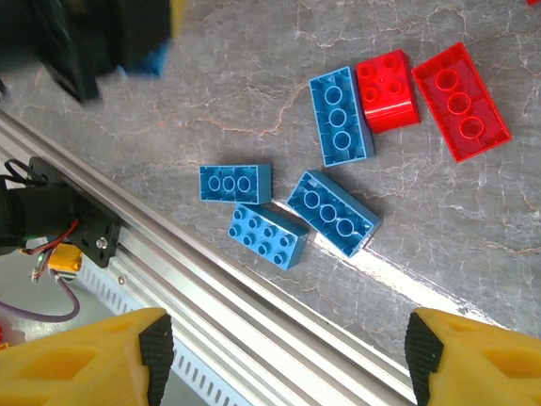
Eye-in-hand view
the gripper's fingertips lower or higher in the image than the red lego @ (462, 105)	Lower
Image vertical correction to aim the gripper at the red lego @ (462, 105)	Up
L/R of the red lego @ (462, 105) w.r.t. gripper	Right
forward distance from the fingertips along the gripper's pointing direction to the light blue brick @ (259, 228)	188 mm
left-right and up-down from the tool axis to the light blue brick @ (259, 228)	Left 23 mm, then down 91 mm
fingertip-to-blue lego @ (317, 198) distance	189 mm
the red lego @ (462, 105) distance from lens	218 mm
